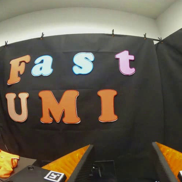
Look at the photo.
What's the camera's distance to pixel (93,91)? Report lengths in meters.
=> 1.069
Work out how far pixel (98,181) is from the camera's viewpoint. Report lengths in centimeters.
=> 47.8
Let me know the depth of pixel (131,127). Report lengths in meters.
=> 0.994
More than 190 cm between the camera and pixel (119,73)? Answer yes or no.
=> No
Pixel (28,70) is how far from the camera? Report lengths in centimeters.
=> 110.9
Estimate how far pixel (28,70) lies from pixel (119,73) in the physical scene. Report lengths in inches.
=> 37.8
